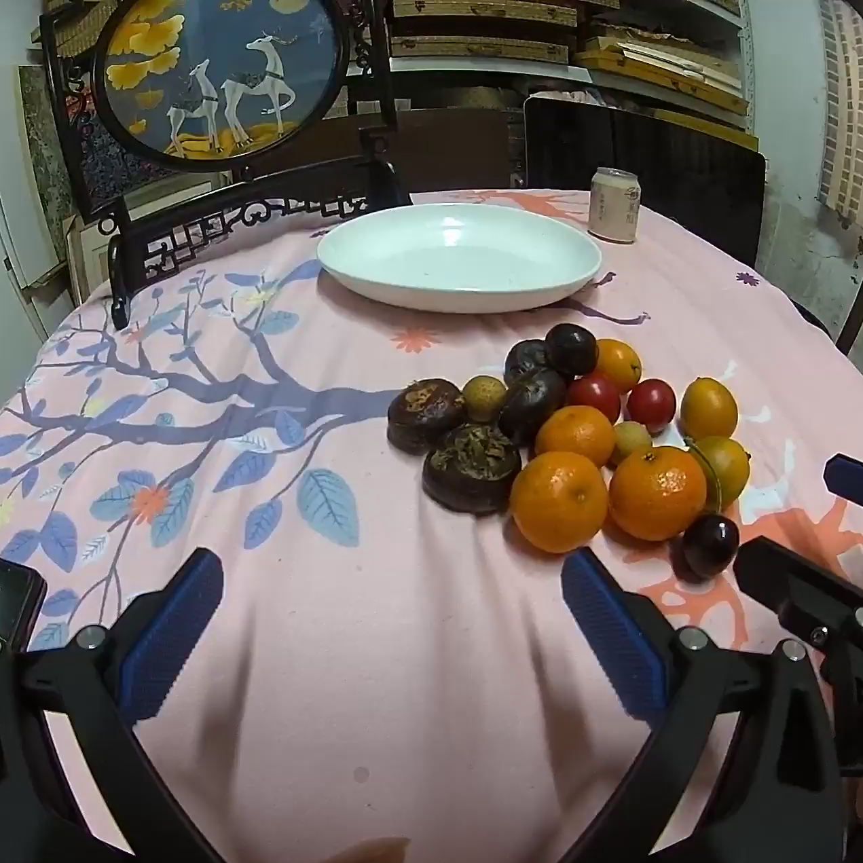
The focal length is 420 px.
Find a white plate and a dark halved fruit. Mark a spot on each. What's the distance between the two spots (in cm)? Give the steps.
White plate: pixel (437, 255), depth ~ 37.8 cm
Dark halved fruit: pixel (471, 470), depth ~ 16.8 cm
Difference in the image plane ~ 18.6 cm
Depth difference = 37.8 - 16.8 = 21.0 cm
Total distance = sqrt(difference in the image plane**2 + depth difference**2) = sqrt(18.6**2 + 21.0**2) = 28.1 cm
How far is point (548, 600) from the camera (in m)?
0.143
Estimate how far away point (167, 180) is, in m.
0.967
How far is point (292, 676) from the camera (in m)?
0.131
